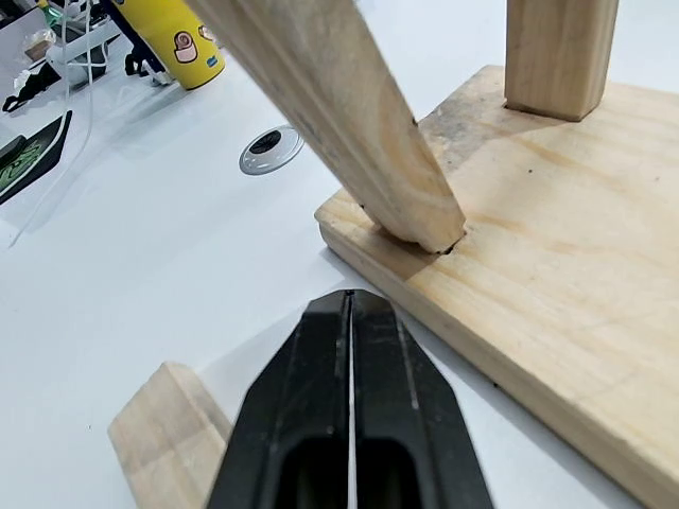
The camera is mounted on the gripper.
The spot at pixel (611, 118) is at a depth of 13cm.
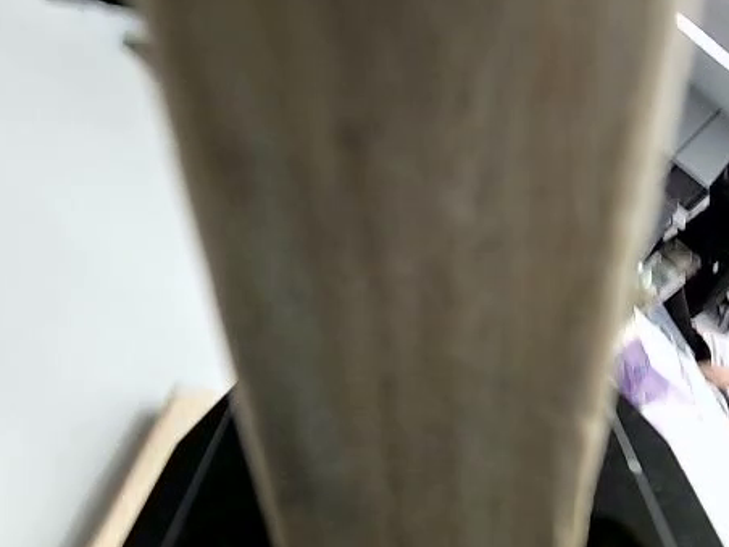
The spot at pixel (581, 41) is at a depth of 4cm.
